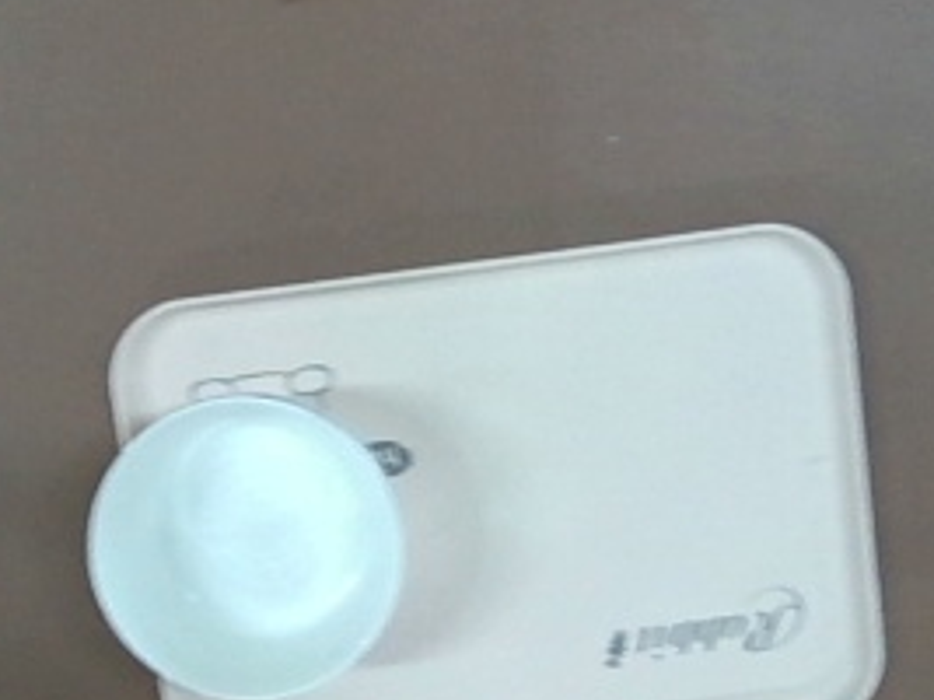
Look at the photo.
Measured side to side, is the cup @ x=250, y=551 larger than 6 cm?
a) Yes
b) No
a
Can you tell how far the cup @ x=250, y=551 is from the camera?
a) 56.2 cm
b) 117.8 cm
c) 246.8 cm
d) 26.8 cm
a
